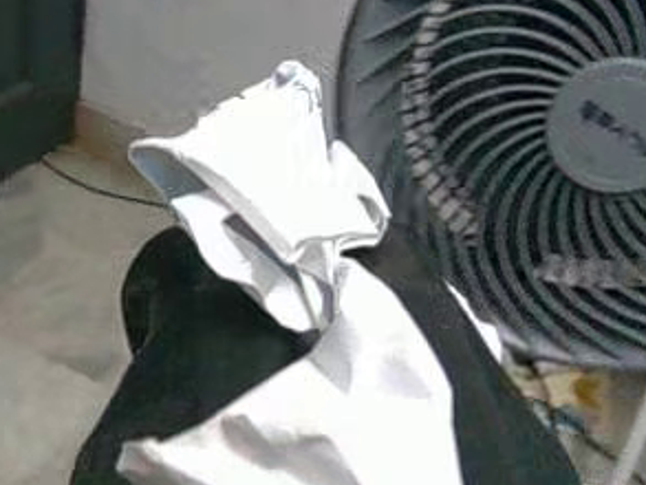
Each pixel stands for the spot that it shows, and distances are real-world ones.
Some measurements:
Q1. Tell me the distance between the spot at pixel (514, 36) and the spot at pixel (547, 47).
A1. 1.5 cm.

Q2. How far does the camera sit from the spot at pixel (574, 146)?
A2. 41.9 cm.

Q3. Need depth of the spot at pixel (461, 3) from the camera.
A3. 41.3 cm.

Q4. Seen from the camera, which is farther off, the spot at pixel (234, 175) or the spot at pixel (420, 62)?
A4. The spot at pixel (420, 62).

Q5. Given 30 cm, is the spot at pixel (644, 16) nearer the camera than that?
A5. No.

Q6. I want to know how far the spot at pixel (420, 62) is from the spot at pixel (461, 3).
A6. 3.3 cm.

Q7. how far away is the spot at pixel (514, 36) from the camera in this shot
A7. 41.6 cm.

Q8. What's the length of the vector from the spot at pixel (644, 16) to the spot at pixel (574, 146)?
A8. 6.2 cm.

